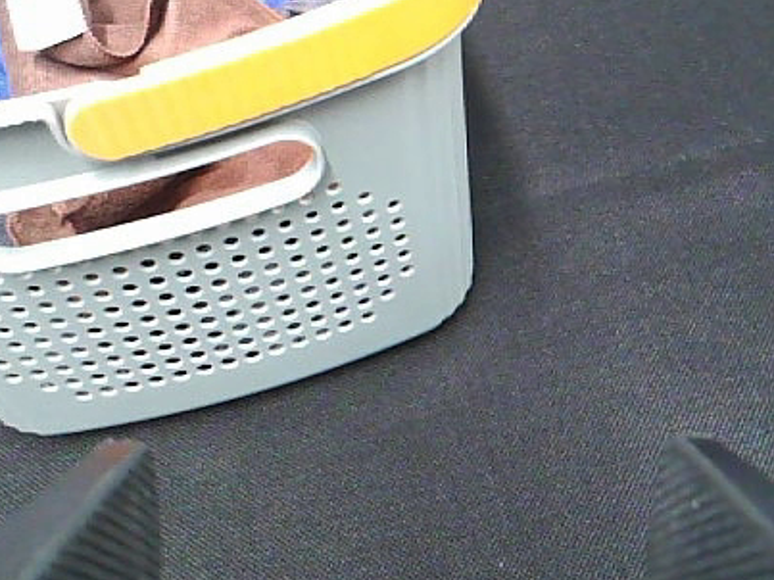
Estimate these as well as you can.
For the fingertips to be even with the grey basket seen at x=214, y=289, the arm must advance 23 cm.
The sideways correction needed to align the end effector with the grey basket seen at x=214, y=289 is 7 cm left.
